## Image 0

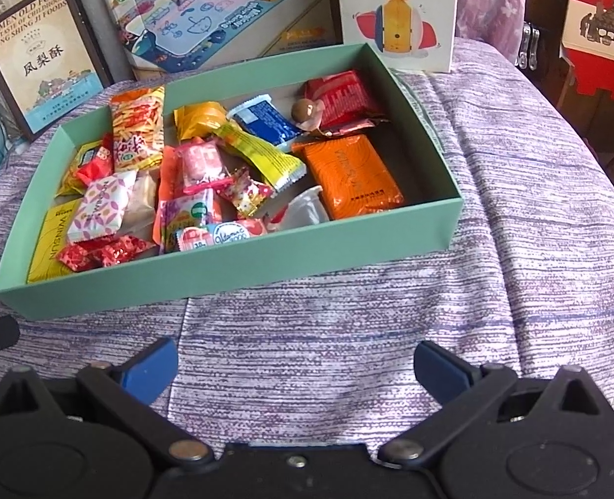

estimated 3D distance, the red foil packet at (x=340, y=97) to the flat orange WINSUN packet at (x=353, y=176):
0.109 meters
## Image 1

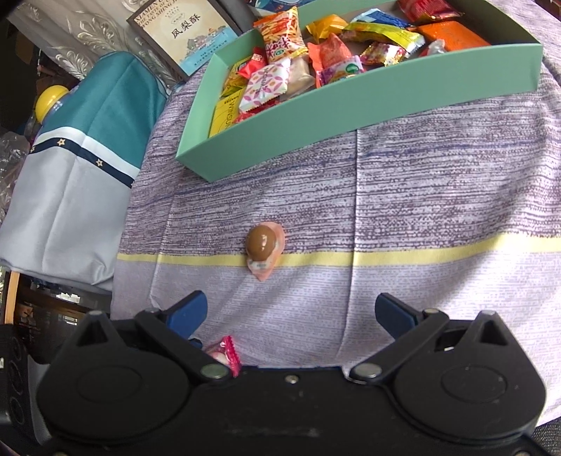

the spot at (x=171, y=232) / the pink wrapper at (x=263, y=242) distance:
0.156 meters
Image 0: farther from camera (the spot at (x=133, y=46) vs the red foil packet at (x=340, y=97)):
the spot at (x=133, y=46)
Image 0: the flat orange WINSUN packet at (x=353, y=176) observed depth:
0.281 meters
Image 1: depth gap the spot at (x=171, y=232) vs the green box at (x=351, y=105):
0.110 meters
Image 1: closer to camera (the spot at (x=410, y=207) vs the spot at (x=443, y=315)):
the spot at (x=443, y=315)
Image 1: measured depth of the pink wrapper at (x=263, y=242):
0.211 meters
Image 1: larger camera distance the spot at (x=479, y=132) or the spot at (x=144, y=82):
the spot at (x=144, y=82)
